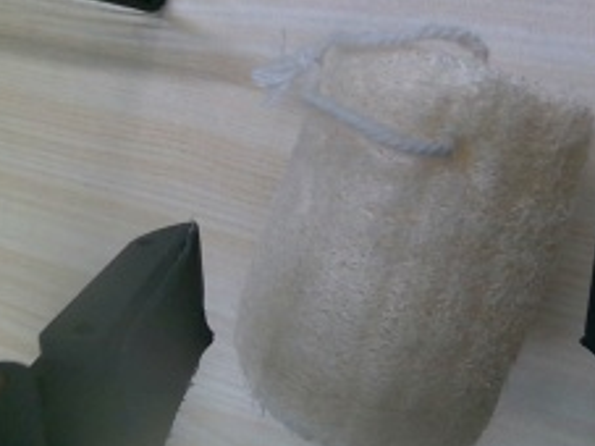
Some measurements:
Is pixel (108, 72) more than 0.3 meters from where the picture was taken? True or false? False.
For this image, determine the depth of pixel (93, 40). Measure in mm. 192 millimeters.
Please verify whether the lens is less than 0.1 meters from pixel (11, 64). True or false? False.
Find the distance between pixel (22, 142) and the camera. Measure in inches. 8.2 inches.
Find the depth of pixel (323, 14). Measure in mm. 163 millimeters.
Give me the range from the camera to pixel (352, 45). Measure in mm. 160 millimeters.
